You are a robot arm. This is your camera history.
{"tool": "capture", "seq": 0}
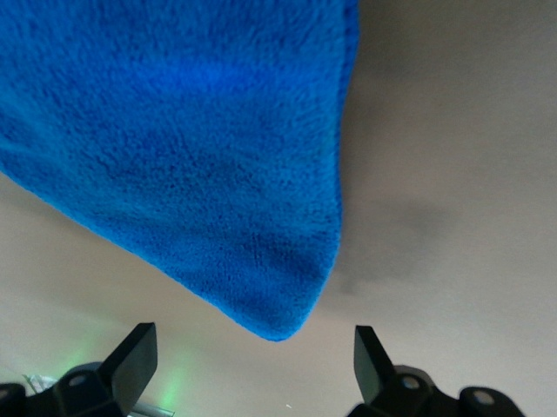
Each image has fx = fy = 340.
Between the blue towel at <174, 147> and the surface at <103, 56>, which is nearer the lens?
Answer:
the surface at <103, 56>
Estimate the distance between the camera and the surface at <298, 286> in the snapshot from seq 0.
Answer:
155 mm
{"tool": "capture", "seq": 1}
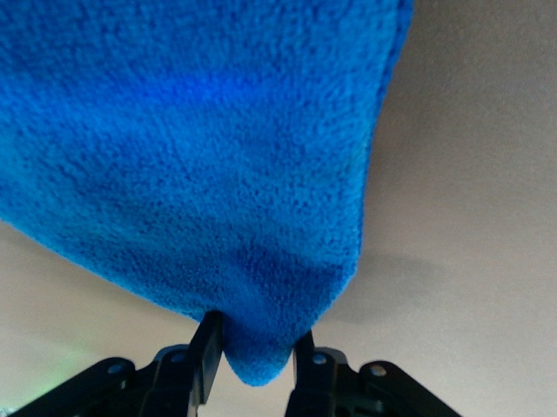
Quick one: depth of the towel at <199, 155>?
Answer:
89 mm
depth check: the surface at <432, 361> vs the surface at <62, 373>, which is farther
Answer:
the surface at <62, 373>
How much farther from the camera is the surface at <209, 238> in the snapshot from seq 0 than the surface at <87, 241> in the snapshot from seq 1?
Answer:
29 mm
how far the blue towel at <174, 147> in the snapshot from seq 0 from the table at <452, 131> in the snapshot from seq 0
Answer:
90 mm
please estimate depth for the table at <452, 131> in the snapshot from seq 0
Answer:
108 mm
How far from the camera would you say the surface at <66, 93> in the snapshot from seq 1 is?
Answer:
78 mm
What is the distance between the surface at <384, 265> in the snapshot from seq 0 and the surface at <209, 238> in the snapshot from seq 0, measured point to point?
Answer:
83 mm
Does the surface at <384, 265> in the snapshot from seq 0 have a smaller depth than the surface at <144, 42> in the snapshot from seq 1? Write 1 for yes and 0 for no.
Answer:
0
